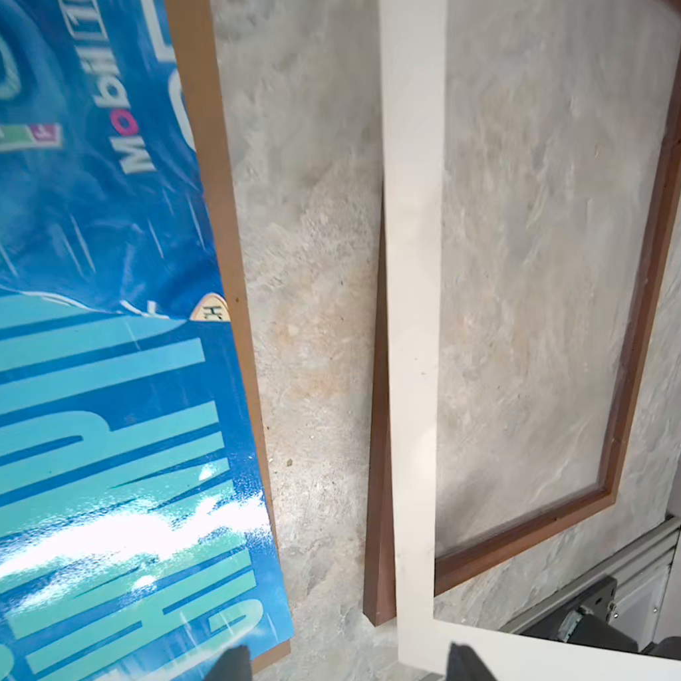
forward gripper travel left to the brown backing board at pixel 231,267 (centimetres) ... 15.4
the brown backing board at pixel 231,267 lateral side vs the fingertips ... left
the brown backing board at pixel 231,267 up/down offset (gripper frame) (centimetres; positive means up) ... 4.9
